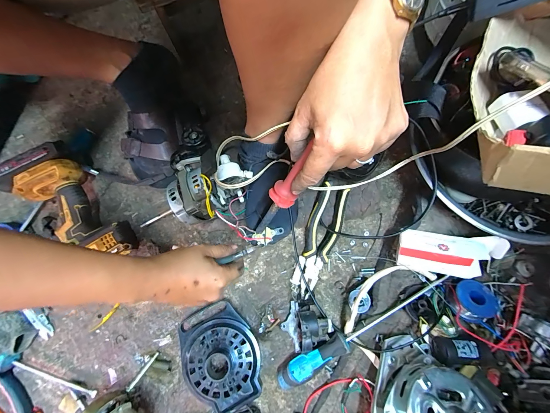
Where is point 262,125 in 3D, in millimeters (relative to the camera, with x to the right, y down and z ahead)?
(-17, -108, 335)

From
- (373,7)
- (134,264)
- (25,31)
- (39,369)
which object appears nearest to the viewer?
(373,7)

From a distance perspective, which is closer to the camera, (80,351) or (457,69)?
(457,69)

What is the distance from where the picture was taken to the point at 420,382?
292 millimetres

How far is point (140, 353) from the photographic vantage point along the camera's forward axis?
0.394m

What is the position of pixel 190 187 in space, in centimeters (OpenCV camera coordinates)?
(-12.1, -2.8, 36.0)

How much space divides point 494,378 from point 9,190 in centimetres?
77.6

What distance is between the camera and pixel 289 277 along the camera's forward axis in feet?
1.392

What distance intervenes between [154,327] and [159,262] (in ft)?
0.625

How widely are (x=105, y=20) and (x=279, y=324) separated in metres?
0.790

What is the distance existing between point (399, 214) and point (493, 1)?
297mm

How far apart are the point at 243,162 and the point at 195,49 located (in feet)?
1.077

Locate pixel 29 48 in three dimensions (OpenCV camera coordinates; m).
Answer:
(-0.303, -0.196, 0.310)

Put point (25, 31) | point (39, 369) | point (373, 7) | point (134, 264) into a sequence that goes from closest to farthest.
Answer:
point (373, 7) → point (134, 264) → point (25, 31) → point (39, 369)

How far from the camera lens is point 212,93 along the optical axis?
52.5 centimetres

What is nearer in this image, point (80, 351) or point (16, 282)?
point (16, 282)

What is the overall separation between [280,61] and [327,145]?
84mm

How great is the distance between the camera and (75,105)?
538 millimetres

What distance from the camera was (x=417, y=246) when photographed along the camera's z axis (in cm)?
36.9

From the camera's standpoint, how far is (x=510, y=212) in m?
0.361

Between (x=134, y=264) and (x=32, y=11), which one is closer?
(x=134, y=264)

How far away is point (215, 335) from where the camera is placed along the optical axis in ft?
1.215

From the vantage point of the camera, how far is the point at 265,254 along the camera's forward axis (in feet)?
1.419
